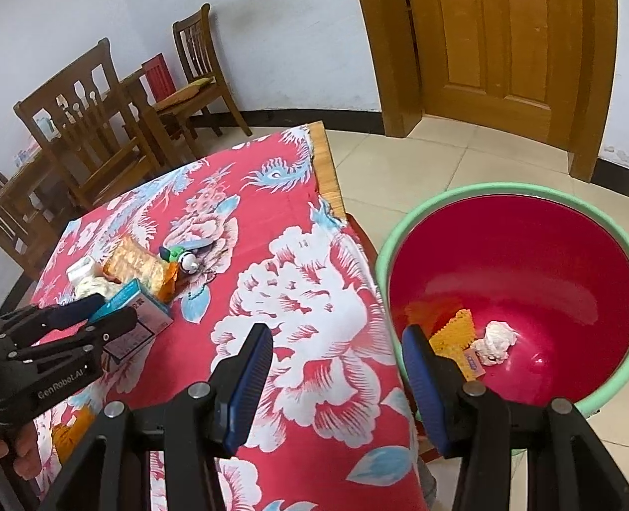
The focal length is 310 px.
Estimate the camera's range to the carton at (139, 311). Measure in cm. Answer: about 21.5 cm
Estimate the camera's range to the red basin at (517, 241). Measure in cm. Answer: about 29.4 cm
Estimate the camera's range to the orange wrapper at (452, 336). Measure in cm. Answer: about 38.5 cm
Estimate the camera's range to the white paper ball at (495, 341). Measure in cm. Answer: about 35.8 cm
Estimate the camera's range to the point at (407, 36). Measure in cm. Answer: about 108.2 cm
